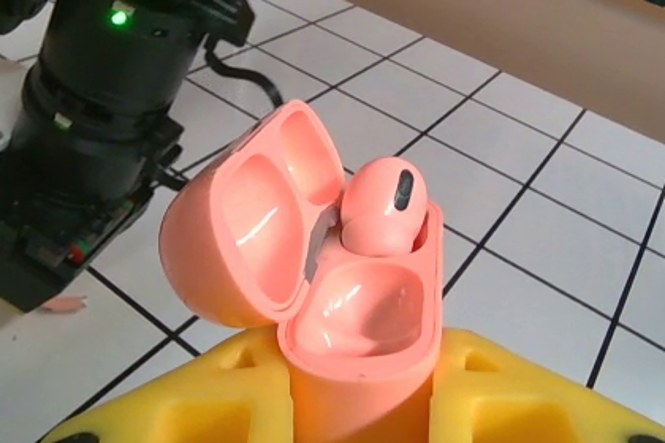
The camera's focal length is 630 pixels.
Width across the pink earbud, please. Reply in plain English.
Approximately 1.6 centimetres.

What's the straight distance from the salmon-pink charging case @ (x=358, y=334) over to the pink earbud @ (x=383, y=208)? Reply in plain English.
approx 2.4 centimetres

